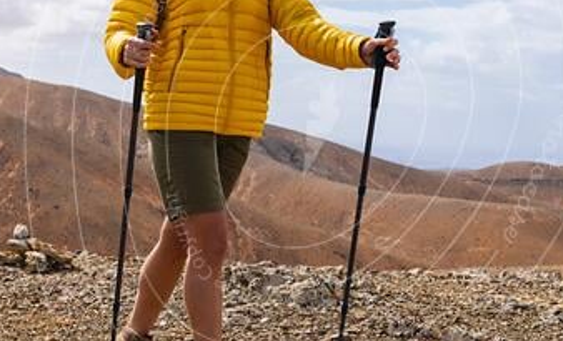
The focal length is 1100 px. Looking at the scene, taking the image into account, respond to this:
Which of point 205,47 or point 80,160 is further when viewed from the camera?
point 80,160

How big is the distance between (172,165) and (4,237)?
47.2 m

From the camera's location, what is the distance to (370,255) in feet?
206

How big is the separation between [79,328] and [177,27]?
314cm

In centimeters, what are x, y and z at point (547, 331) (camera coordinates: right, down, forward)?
(200, 121, 821)

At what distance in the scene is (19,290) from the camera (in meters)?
9.19

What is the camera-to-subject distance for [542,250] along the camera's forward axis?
238ft

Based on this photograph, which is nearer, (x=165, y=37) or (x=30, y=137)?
(x=165, y=37)

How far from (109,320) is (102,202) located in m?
47.7

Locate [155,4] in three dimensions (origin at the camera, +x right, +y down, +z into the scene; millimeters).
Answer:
(-625, -829, 5516)

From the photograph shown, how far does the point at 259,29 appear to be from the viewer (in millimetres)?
5541

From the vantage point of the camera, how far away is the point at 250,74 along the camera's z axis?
17.9ft

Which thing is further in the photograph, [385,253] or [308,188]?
[308,188]

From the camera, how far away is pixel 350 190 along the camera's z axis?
3113 inches

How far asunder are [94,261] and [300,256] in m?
45.6

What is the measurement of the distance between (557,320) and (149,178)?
176 ft

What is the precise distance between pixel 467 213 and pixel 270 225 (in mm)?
18604

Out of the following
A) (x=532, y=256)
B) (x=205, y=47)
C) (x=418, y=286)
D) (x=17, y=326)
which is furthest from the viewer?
(x=532, y=256)

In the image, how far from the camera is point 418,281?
10.6 metres

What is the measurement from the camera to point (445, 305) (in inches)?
350

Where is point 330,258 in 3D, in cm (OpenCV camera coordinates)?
(252, 452, 5637)

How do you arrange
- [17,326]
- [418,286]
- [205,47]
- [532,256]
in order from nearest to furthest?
[205,47] → [17,326] → [418,286] → [532,256]

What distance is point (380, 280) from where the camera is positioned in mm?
10392
